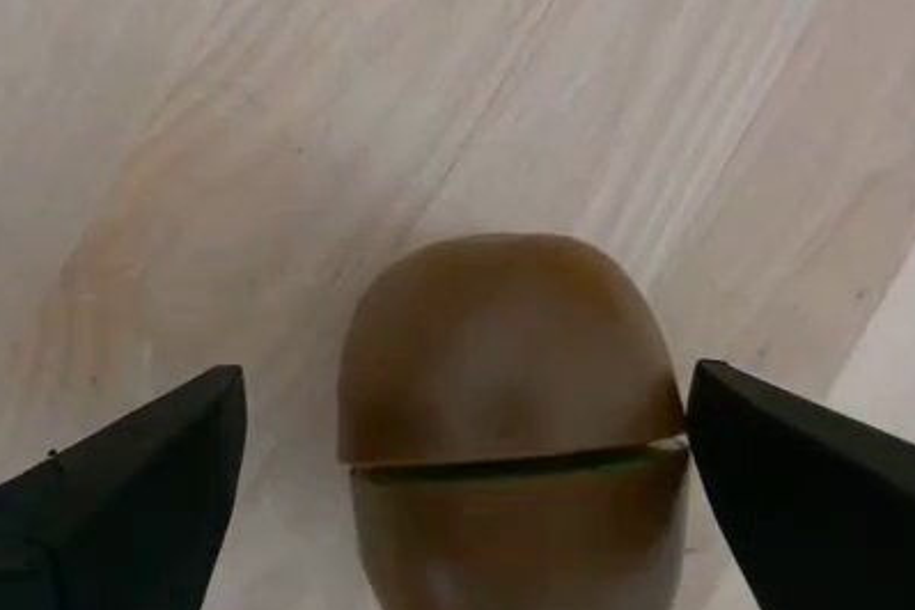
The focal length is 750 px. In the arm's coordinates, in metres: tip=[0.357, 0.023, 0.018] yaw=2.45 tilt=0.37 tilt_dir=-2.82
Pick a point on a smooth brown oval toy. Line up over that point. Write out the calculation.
Smooth brown oval toy: at (510, 400)
Spot straight below the gripper: (461, 394)
Gap right in the picture ≈ 0.002 m
Gap up in the picture ≈ 0.003 m
Picture right, in the arm's axes = (cos(yaw), sin(yaw)) = (cos(2.45), sin(2.45)) = (-0.770, 0.638)
Picture up, in the arm's axes = (-sin(yaw), cos(yaw)) = (-0.638, -0.770)
Move = gap right × picture right + gap up × picture up = 0.002 × (-0.770, 0.638) + 0.003 × (-0.638, -0.770) = (-0.003, -0.001) m
Goal = tip + move = (0.357, 0.023) + (-0.003, -0.001) = (0.354, 0.022) m
Distance to move = √((-0.003)² + (-0.001)²) = 0.003 m
Already lined up (within 0.02 m)? 0.003 < 0.02, so yes
